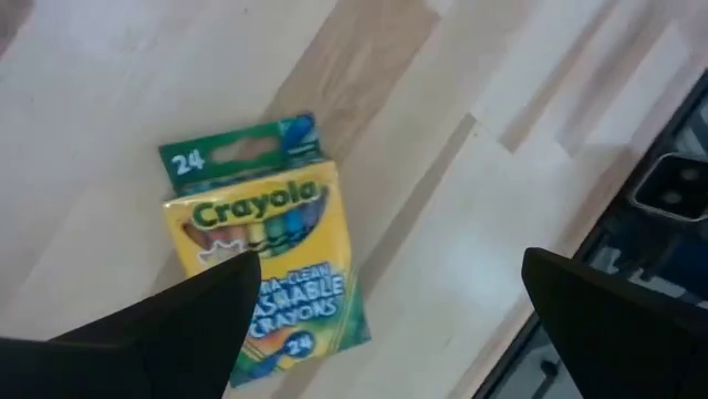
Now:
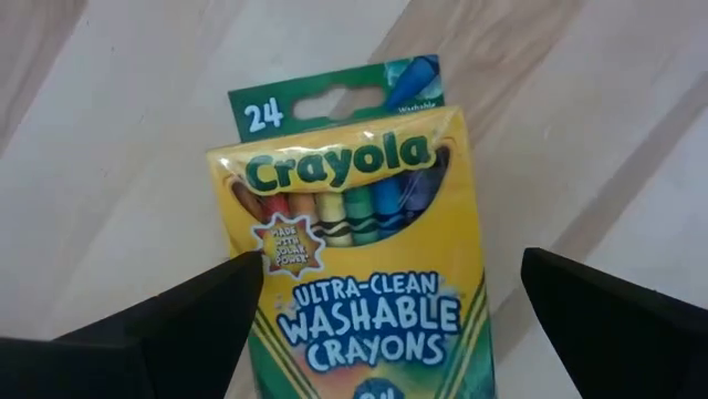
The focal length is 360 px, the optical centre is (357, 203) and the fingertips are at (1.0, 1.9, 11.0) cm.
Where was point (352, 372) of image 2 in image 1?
[281, 332]
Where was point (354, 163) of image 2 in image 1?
[270, 202]
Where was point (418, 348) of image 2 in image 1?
[321, 308]
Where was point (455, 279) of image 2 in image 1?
[339, 263]
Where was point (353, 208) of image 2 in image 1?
[271, 231]
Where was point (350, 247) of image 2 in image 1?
[271, 257]
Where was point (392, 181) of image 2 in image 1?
[295, 209]
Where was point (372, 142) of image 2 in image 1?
[280, 187]
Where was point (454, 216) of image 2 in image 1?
[331, 223]
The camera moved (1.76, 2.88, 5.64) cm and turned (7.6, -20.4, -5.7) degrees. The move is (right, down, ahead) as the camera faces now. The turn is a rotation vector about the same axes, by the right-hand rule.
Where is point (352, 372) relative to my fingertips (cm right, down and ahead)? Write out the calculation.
Match in image 1: (281, 332)
Lens distortion: small
Corrected for the turn = (281, 332) rotated by (-7.6, 20.4, 5.7) degrees = (395, 384)
Shift in x = 395 - 352 = 43 px
Pixels from centre = 395 - 357 = 38 px
Depth = (focal length * move right - pixels from centre * move ahead) / shift = (360 * 1.76 - 38 * 5.64) / 43 = (633.6 - 214.32) / 43 = 419.28 / 43 = 9.8 cm
Right of the camera = (x - centre x) * depth / focal length = (352 - 357) * 9.8 / 360 = -0.1 cm
Down from the camera = (y - centre y) * depth / focal length = (372 - 203) * 9.8 / 360 = 4.6 cm
From the fingertips = (right, down, depth) - fingertips = (-0.1, 4.6, 9.8) - (1.0, 1.9, 11.0) = (-1.1, 2.7, -1.2) cm
Between the fingers? no
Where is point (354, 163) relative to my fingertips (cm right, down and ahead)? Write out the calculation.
Match in image 1: (270, 202)
Lens distortion: small
Corrected for the turn = (270, 202) rotated by (-7.6, 20.4, 5.7) degrees = (398, 248)
Shift in y = 248 - 163 = 85 px
Pixels from centre = 248 - 203 = 45 px
Depth = (focal length * move down - pixels from centre * move ahead) / shift = (360 * 2.88 - 45 * 5.64) / 85 = (1036.8 - 253.8) / 85 = 783 / 85 = 9.2 cm
Right of the camera = (x - centre x) * depth / focal length = (354 - 357) * 9.2 / 360 = -0.1 cm
Down from the camera = (y - centre y) * depth / focal length = (163 - 203) * 9.2 / 360 = -1.0 cm
From the fingertips = (right, down, depth) - fingertips = (-0.1, -1.0, 9.2) - (1.0, 1.9, 11.0) = (-1.1, -2.9, -1.8) cm
Between the fingers? no
